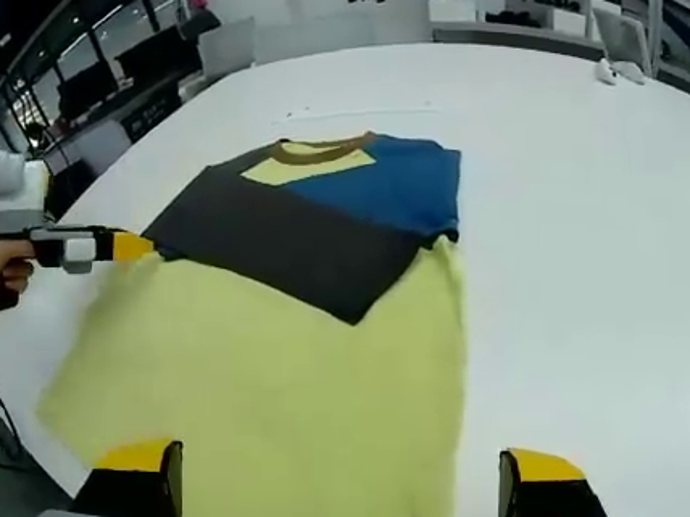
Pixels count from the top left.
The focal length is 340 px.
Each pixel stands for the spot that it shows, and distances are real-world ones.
The distance separating the point at (200, 203) and the point at (523, 232) is roughly 34 cm.
Of the point at (350, 206) and the point at (216, 298), the lower depth value goes to the point at (216, 298).
From the lens, the point at (200, 203) is about 38 cm away.
The point at (608, 195) is at a depth of 27 cm.
Measured from the camera, the closer of the point at (150, 89) and the point at (407, 194) is the point at (407, 194).
The depth of the point at (523, 232) is 25 cm.
From the point at (216, 298) to the point at (608, 195) it is 39 cm.
